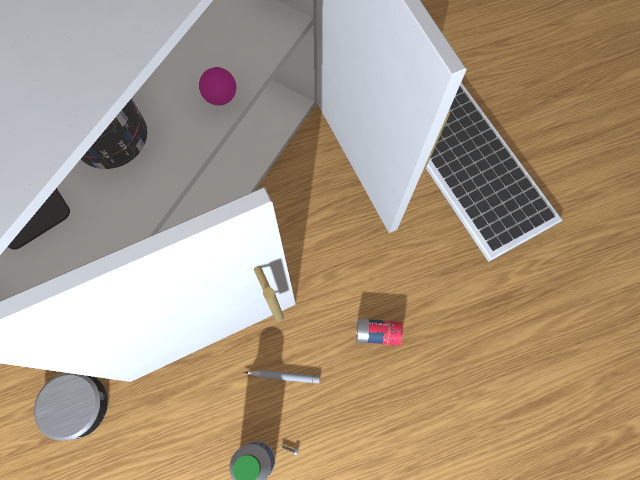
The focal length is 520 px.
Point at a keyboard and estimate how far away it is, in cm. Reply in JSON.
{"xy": [487, 181], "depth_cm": 79.3}
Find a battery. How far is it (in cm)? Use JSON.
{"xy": [379, 332], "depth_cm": 70.3}
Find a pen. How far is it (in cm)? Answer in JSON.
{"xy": [286, 376], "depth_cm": 70.7}
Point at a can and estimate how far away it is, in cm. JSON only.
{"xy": [70, 406], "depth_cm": 67.1}
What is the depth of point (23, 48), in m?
0.417
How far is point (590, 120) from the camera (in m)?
0.842
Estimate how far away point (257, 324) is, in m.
0.739
